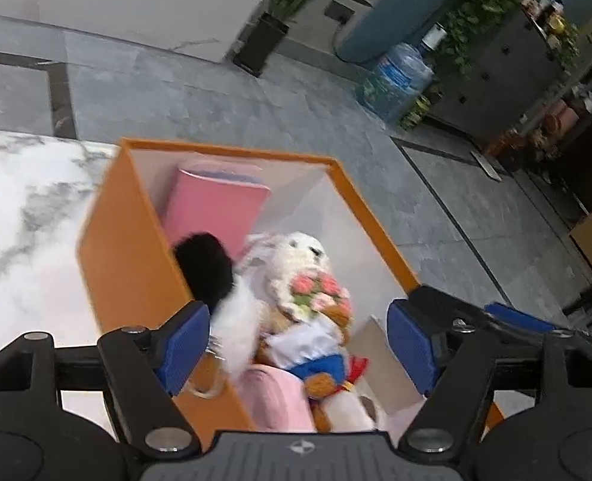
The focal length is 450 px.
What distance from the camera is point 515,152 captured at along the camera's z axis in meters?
3.559

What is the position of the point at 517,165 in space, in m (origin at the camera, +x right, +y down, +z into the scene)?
(2.013, -0.650, 3.670)

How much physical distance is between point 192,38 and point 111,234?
1.366 metres

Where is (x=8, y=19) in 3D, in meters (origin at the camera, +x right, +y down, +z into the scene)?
(-0.863, -0.635, 1.002)

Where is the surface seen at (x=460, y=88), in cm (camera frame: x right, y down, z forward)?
(95.1, -86.3, 233.6)

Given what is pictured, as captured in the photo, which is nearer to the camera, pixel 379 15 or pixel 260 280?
pixel 260 280

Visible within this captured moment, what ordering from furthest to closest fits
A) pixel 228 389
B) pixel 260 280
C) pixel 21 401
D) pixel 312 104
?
1. pixel 312 104
2. pixel 260 280
3. pixel 228 389
4. pixel 21 401

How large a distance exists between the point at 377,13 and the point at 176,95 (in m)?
1.286

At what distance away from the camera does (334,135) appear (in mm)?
1773

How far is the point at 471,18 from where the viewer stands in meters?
2.024

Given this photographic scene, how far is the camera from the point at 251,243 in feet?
1.351

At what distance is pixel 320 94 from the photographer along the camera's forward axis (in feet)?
6.464

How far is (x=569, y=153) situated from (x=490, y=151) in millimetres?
2150

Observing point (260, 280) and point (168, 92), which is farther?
point (168, 92)

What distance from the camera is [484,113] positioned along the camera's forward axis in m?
2.722

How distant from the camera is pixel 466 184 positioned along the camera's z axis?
8.047 ft

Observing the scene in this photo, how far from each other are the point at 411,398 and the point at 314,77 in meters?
1.973

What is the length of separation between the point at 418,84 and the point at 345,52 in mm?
431

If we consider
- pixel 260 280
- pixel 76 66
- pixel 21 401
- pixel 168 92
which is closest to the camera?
pixel 21 401

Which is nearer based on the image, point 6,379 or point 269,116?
point 6,379

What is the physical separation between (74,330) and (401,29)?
2382 mm

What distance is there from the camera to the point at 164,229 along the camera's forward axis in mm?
320

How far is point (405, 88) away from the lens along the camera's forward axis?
2060mm
